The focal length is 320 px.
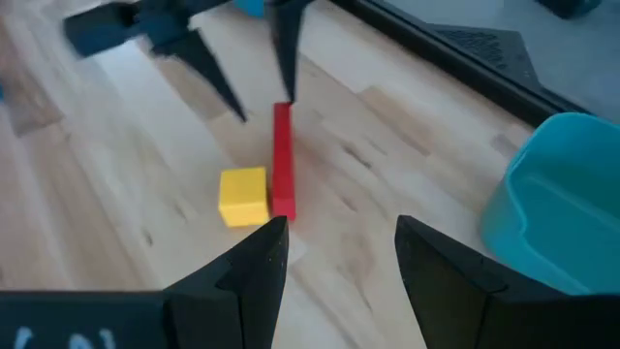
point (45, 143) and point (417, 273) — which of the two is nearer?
point (417, 273)

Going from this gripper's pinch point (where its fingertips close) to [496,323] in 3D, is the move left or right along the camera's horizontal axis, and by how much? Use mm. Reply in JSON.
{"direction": "right", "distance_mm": 22}

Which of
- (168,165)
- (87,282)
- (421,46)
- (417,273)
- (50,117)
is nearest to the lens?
(417,273)

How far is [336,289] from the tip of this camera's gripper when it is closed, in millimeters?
103

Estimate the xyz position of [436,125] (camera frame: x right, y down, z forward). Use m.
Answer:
(0.108, -0.046, 0.279)

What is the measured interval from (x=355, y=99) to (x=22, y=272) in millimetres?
281

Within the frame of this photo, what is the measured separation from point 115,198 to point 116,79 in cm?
14.5

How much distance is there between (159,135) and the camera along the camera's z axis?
0.886ft

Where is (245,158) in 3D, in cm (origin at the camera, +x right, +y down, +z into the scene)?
(-5.6, -1.5, 25.7)

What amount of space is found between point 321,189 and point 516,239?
0.130 meters

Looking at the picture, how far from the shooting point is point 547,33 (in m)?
1.779

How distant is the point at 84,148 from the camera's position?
261mm

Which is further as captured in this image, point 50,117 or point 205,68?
point 50,117

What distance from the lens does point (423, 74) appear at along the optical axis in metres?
0.320

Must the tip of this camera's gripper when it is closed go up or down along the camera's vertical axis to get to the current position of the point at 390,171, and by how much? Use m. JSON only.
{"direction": "up", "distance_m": 0.023}

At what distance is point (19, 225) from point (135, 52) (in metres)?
0.206

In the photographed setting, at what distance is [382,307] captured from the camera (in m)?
0.192

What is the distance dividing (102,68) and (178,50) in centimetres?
18.7

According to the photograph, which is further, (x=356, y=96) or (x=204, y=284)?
(x=356, y=96)

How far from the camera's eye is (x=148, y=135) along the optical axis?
0.886ft

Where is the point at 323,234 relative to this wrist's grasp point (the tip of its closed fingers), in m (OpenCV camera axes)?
(-0.005, 0.021, 0.110)

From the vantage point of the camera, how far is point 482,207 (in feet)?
0.759

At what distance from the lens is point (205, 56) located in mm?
206

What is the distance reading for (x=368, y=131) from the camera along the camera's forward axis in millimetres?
274

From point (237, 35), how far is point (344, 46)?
12.2 centimetres

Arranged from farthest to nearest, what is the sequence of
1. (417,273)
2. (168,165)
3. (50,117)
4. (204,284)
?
(50,117)
(168,165)
(417,273)
(204,284)

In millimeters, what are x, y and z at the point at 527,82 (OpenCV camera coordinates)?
(196, -87, 287)
